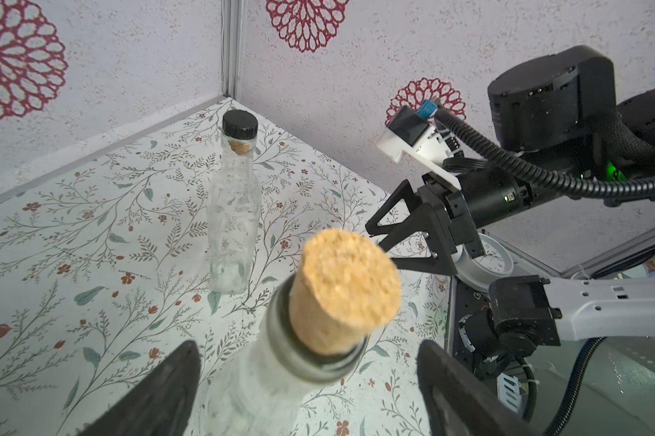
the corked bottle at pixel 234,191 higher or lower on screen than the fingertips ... higher
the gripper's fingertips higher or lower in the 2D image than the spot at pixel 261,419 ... higher
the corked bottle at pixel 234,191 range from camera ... 24cm
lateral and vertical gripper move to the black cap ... left: 6cm and up: 6cm
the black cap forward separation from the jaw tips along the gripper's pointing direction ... 15cm
